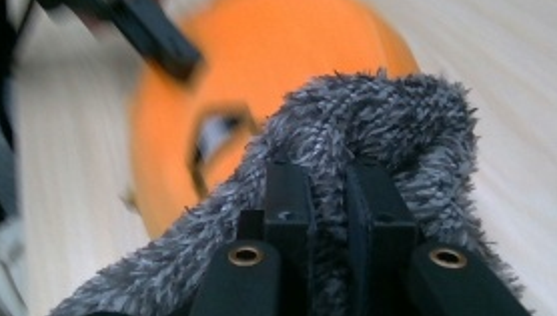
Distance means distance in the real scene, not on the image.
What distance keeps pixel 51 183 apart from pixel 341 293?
0.721 feet

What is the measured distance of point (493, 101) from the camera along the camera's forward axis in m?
0.244

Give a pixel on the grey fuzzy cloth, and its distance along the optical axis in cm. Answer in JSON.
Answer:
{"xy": [365, 129], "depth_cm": 11.2}

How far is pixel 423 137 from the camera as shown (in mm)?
119

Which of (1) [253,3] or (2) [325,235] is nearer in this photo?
(2) [325,235]

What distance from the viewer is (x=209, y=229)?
9.4 centimetres

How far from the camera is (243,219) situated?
0.086 meters

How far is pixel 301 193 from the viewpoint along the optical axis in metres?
0.085

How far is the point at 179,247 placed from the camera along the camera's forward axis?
0.299 feet

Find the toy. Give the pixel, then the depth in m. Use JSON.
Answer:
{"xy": [255, 65], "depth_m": 0.150}

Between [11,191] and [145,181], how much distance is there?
1.276 meters

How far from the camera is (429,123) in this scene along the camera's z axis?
0.118 meters

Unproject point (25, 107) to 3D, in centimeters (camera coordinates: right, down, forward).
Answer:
(-17.9, -3.6, 30.5)

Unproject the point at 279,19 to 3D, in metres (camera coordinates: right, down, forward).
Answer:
(0.000, -0.050, 0.156)

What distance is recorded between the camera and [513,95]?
24.5cm

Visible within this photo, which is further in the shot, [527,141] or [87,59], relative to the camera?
[87,59]

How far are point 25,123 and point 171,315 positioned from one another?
27.5 centimetres

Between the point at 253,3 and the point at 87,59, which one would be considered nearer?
the point at 253,3

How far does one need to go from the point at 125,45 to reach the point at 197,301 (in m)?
0.321
